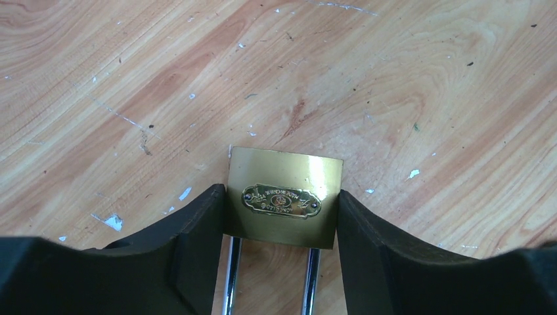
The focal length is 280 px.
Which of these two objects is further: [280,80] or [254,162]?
[280,80]

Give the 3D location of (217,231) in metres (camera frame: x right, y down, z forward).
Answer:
(-0.028, 0.030, 0.118)

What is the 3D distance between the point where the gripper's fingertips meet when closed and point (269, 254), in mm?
33

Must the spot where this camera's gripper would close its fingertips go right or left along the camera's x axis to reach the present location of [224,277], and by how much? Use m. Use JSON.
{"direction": "left", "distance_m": 0.031}

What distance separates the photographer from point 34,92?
15.8 cm

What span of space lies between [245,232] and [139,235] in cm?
6.1

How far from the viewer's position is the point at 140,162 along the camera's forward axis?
0.509 feet

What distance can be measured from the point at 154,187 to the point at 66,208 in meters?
0.049

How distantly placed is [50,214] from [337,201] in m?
0.154

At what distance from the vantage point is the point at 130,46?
0.160m

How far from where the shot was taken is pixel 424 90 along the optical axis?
0.159 m

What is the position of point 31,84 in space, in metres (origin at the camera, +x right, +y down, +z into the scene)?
(-0.143, -0.043, 0.158)

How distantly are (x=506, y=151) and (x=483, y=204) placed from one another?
33 mm

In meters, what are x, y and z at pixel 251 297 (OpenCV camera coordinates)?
(-0.017, 0.073, 0.150)

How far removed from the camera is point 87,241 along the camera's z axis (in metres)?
0.152

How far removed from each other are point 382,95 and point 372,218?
0.084 meters

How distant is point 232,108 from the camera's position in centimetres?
15.8

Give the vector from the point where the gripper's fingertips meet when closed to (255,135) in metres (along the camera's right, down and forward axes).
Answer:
(-0.015, -0.032, 0.007)

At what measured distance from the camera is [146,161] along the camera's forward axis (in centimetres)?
15.5

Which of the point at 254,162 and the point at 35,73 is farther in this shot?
the point at 35,73

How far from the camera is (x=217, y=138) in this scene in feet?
0.513

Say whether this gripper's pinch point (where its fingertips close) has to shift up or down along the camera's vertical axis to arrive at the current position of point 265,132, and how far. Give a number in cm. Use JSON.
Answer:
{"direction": "up", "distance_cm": 3.4}

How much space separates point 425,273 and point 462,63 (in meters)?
0.153

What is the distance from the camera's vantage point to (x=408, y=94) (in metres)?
0.158
